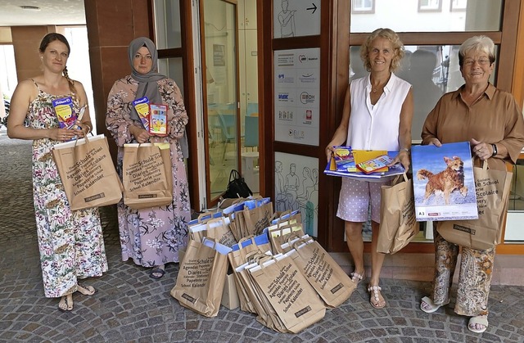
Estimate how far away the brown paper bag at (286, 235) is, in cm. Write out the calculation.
Edge pixels: (270, 242), (304, 231)
Actual size ~ 22.9 cm
Size in pixels = sqrt((304 - 270)**2 + (242 - 231)**2) = 36 px
Focal length ~ 430 px
Depth = focal length * actual size / size in pixels = 430 * 22.9 / 36 = 273.5 cm
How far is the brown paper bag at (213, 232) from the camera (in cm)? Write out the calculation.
Edge pixels: (189, 237), (234, 237)
Actual size ~ 29.3 cm
Size in pixels = 234 - 189 = 45 px
Depth = focal length * actual size / size in pixels = 430 * 29.3 / 45 = 280.0 cm
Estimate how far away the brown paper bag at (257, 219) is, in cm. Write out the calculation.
Edge pixels: (257, 200), (257, 234)
Actual size ~ 23.5 cm
Size in pixels = 234 - 200 = 34 px
Depth = focal length * actual size / size in pixels = 430 * 23.5 / 34 = 297.2 cm
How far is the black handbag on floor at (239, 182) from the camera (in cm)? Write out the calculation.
Edge pixels: (222, 195), (252, 195)
Actual size ~ 25.5 cm
Size in pixels = 252 - 222 = 30 px
Depth = focal length * actual size / size in pixels = 430 * 25.5 / 30 = 365.5 cm
